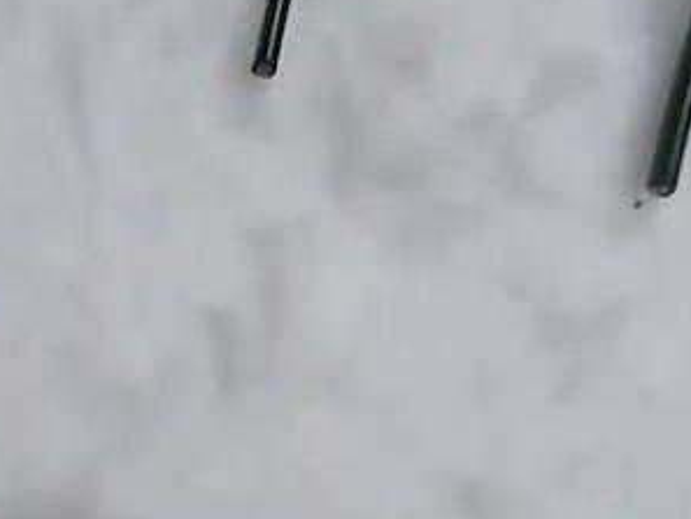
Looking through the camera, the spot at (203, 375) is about 12.8 centimetres away.
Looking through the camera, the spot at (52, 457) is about 12.7 centimetres away.
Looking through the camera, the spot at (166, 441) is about 12.7 centimetres away.
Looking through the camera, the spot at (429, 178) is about 13.2 centimetres away.
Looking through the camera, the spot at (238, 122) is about 13.4 centimetres away.
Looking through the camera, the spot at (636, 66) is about 13.3 centimetres away.
